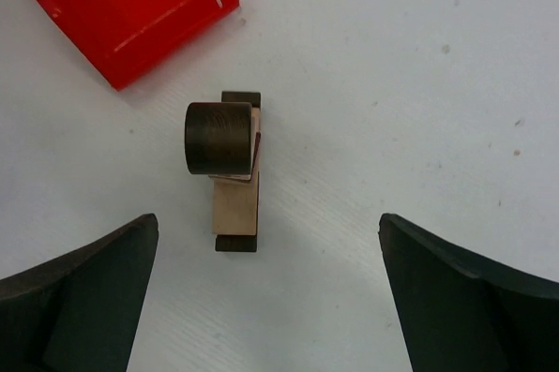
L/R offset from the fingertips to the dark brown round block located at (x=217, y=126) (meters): 0.024 to the left
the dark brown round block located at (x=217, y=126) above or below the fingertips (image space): above
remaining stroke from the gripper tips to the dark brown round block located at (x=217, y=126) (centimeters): 4.0
